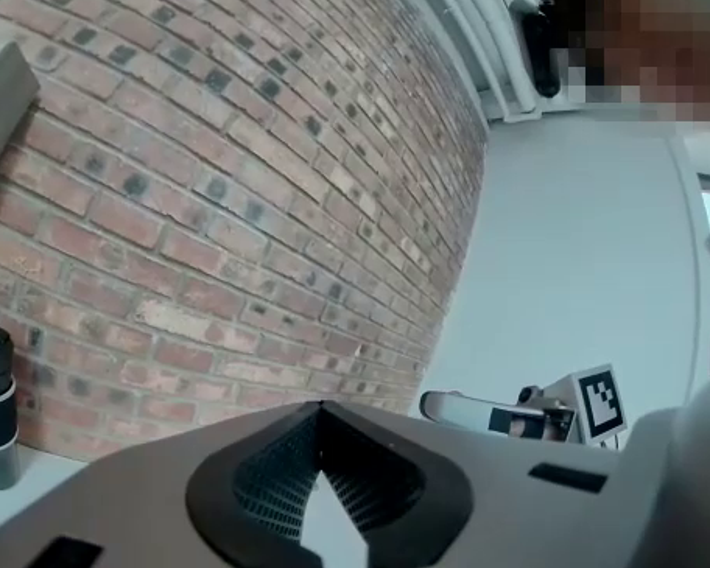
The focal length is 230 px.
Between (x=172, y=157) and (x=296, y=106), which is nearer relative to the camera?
(x=172, y=157)

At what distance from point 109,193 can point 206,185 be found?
15.4 centimetres

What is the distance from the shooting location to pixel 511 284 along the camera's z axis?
3.290 feet

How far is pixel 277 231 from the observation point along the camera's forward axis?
43.5 centimetres

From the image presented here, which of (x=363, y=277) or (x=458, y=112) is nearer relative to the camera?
(x=363, y=277)

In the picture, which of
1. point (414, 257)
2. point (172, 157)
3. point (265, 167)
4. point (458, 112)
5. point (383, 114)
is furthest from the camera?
point (458, 112)

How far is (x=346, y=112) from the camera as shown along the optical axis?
505 millimetres

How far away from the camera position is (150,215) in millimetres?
272

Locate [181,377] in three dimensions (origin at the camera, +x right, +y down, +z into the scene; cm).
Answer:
(-30.8, 17.1, 33.6)

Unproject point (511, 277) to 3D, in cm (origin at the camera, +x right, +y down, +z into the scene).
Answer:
(72.3, -3.1, 101.3)

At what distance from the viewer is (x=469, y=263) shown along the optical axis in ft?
3.71

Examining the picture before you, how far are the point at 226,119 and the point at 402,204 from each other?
528 mm

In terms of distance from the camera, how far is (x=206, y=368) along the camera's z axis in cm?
36.9

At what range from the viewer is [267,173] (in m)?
0.40

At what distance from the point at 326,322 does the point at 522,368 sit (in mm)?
855

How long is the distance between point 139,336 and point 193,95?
0.42 m

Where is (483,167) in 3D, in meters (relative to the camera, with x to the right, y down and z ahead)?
(0.756, -0.669, 1.236)

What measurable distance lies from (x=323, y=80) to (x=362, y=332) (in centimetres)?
65.3

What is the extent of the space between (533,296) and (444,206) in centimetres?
55.7

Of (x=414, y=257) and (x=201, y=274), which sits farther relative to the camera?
(x=414, y=257)

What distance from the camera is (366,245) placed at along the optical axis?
619 mm

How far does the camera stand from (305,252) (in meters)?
0.49

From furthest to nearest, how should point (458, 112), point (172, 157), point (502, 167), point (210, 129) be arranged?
point (502, 167) → point (458, 112) → point (210, 129) → point (172, 157)
